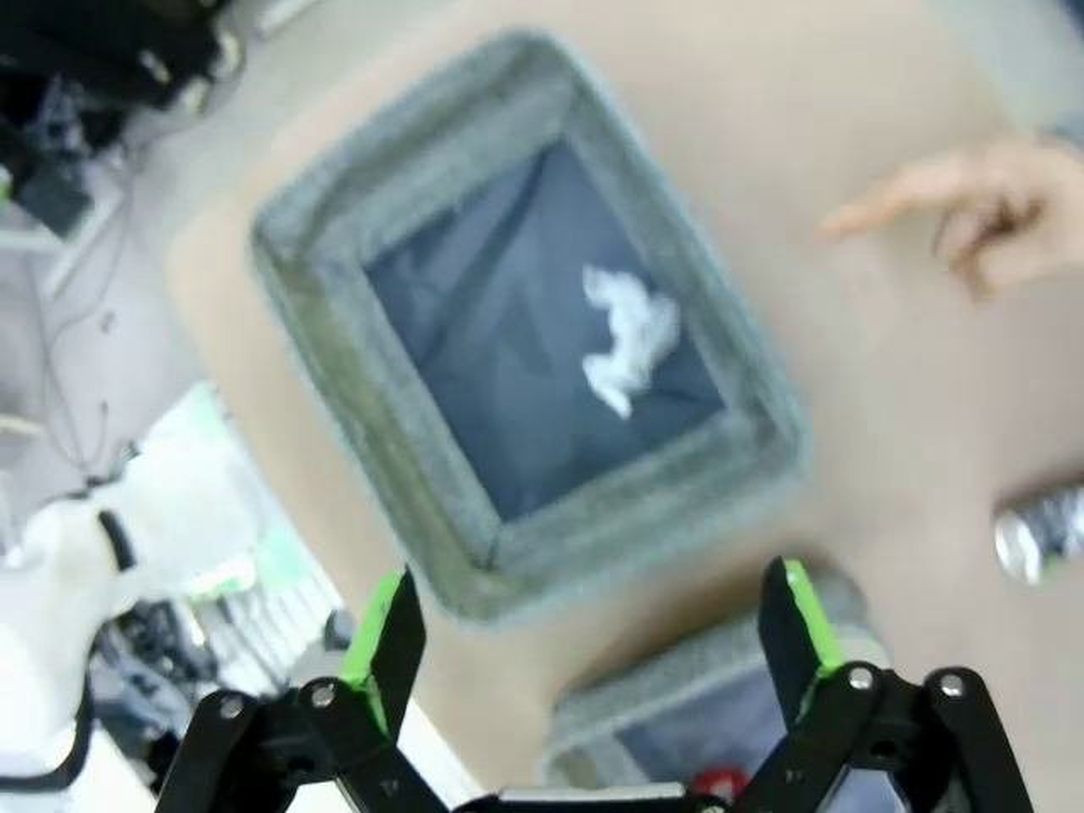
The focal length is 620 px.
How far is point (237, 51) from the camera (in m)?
1.378
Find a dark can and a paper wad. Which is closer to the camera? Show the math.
Dark can: pixel (1042, 534), depth ≈ 29.0 cm
Paper wad: pixel (627, 339), depth ≈ 33.8 cm
Comparison: 29.0 < 33.8
Closer: dark can
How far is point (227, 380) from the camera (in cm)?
44.8
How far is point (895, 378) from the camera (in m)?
0.343
